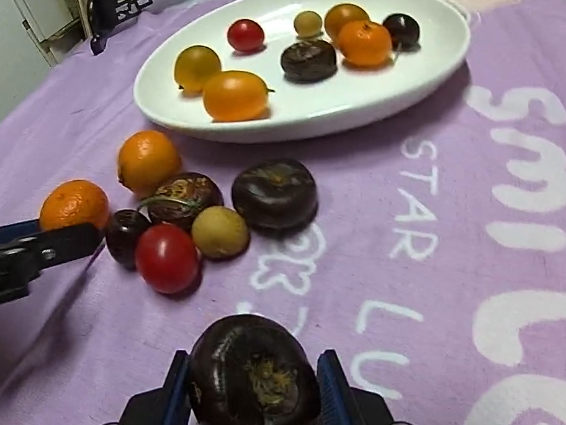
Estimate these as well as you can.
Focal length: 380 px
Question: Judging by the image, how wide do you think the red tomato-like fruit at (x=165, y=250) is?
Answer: About 0.029 metres, judging by the image.

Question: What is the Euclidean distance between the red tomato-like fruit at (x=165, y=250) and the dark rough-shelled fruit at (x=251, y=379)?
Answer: About 0.081 metres apart.

